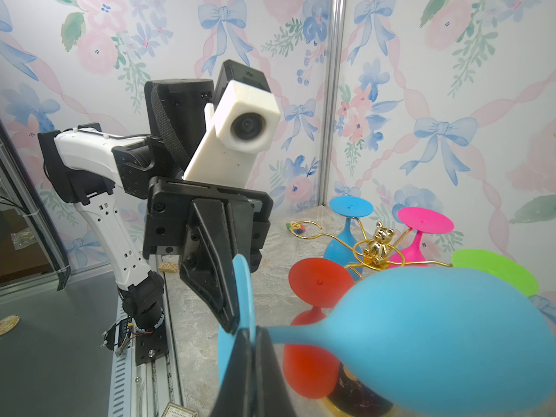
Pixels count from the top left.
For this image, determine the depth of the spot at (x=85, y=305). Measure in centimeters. About 60.6 centimeters.
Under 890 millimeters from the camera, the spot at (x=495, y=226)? yes
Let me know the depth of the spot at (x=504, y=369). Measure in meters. 0.119 meters, roughly.
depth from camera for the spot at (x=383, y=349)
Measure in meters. Close to 0.122 meters.
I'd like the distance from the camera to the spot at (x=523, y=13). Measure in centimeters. 49.1 centimeters from the camera.
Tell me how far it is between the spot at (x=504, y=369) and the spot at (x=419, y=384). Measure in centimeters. About 3.8 centimeters.
